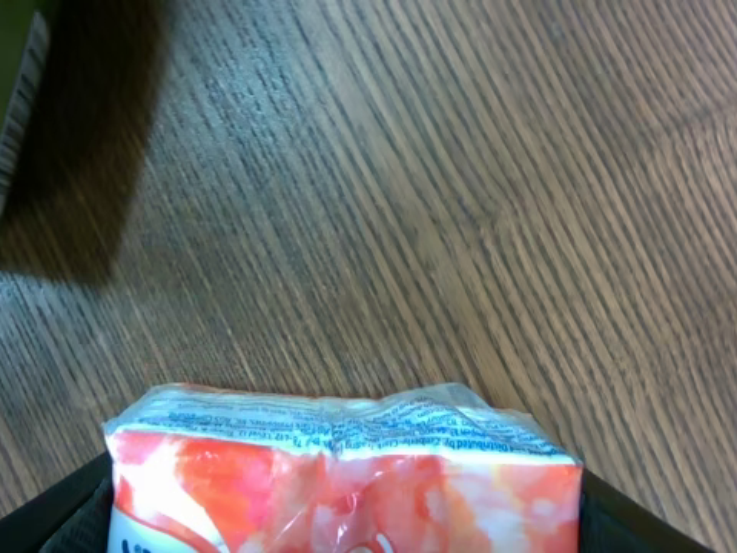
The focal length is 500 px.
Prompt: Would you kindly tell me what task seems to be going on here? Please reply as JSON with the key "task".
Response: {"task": "gripping a packet, apparently to pick it up or move it"}

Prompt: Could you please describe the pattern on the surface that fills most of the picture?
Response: It has a brown wood-grain pattern with many fine, dark streaks running diagonally.

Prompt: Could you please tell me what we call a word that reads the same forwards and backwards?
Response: A palindrome

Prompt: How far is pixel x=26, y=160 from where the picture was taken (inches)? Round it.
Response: 4 inches

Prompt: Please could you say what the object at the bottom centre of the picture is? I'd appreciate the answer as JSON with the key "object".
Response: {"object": "a shiny plastic packet in reddish-pink and white, with small blue print along its top edge"}

